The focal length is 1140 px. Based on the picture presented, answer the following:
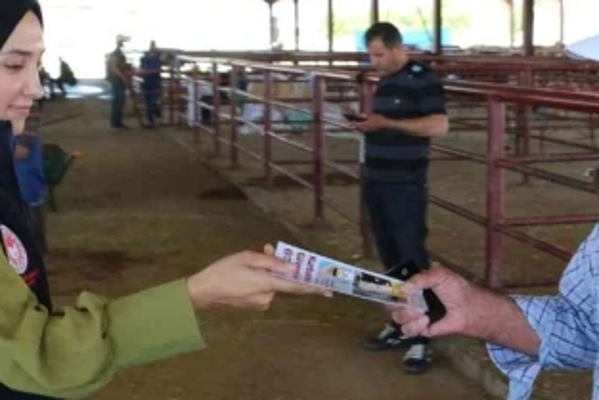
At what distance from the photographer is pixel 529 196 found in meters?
9.34

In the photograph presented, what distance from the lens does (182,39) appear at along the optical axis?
42691 millimetres

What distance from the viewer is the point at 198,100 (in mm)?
14104

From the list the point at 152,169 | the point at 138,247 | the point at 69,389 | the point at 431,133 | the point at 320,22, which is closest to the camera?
the point at 69,389

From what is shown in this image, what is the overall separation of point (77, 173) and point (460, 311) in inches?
419

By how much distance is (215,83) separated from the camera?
1230cm

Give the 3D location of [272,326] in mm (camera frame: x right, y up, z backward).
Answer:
(-132, -624, -5634)

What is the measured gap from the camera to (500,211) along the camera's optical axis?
523 cm

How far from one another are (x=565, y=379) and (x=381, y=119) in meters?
1.40

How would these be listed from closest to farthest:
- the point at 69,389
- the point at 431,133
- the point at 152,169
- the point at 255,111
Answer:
the point at 69,389 → the point at 431,133 → the point at 152,169 → the point at 255,111

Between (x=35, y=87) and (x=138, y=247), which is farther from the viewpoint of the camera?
(x=138, y=247)

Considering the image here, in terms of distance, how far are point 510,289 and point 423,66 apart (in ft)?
3.89

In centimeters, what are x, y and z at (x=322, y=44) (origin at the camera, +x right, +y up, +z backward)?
(85, 575, -4234)

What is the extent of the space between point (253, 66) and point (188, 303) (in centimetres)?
753

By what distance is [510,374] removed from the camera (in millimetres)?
1816

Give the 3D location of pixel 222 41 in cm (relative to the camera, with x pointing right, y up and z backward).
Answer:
(-287, 596, -4284)

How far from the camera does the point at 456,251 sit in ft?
22.7

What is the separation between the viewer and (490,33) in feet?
146

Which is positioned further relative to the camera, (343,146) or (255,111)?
(255,111)

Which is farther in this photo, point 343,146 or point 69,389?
point 343,146

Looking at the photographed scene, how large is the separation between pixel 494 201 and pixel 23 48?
153 inches

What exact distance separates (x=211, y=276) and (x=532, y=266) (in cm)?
519

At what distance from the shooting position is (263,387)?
15.4 ft
